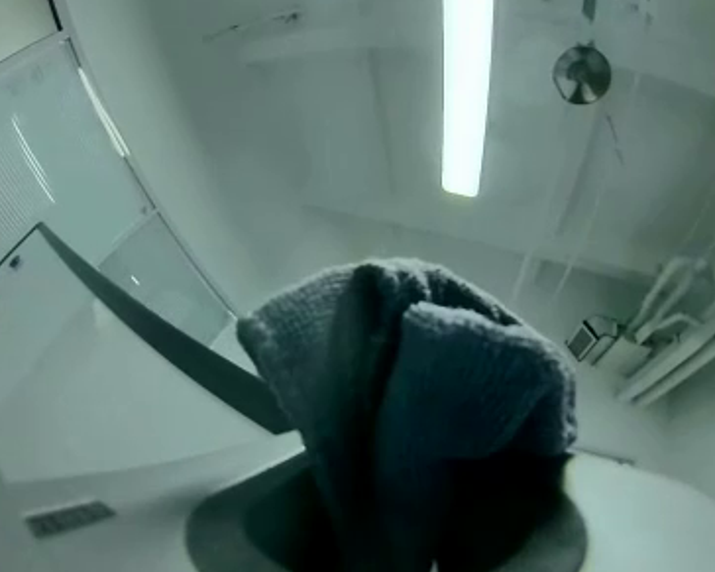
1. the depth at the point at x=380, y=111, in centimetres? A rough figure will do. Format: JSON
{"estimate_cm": 201}
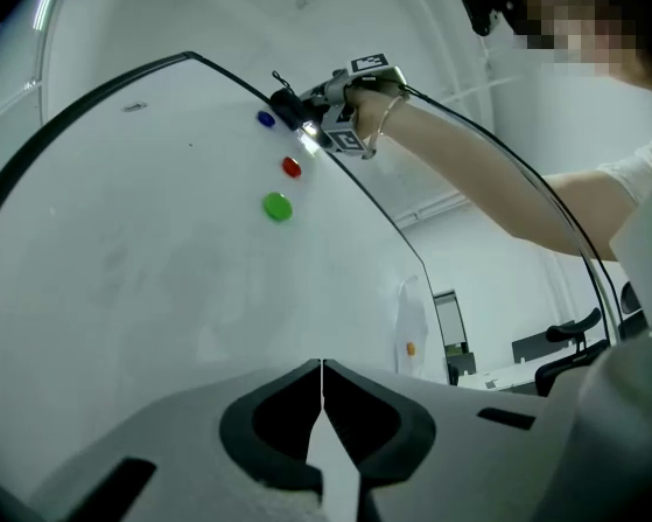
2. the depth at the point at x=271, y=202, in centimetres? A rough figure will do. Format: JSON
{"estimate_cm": 16}
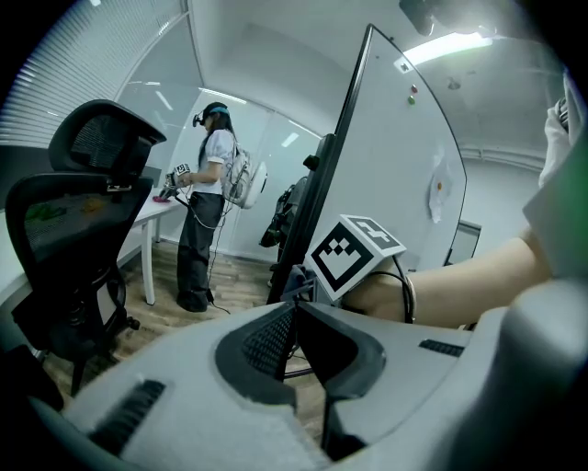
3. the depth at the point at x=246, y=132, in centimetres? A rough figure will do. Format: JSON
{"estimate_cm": 168}
